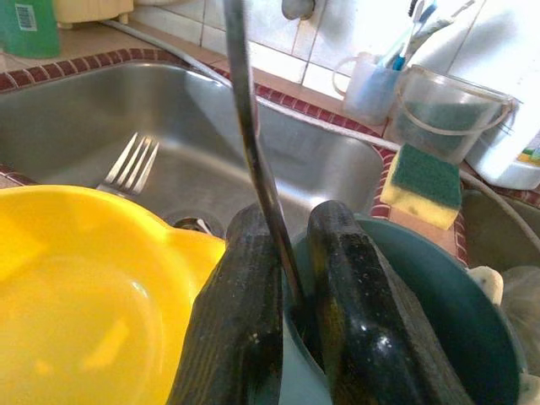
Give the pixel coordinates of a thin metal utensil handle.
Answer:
(252,143)

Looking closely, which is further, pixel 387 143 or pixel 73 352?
pixel 387 143

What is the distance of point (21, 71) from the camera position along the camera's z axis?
1.236 feet

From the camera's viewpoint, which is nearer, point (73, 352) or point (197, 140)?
point (73, 352)

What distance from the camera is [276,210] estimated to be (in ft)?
0.242

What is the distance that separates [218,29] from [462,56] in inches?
14.54

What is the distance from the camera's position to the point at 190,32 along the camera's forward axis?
58.2 centimetres

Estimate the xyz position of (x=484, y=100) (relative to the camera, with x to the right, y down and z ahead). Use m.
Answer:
(0.238, -0.107, 0.377)

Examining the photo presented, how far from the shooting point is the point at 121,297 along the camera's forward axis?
0.501ft

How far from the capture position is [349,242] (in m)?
0.071

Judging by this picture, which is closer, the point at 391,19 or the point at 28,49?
the point at 28,49

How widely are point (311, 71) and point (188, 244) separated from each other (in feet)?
1.497

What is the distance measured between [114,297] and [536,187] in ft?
1.681

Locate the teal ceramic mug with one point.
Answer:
[439, 312]

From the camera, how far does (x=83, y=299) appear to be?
149 mm

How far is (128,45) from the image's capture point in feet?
1.683

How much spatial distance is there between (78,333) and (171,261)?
0.048 metres

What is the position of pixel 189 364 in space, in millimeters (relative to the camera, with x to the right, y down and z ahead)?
(-13, 27, 55)

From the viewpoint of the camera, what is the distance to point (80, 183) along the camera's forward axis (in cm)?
47.1
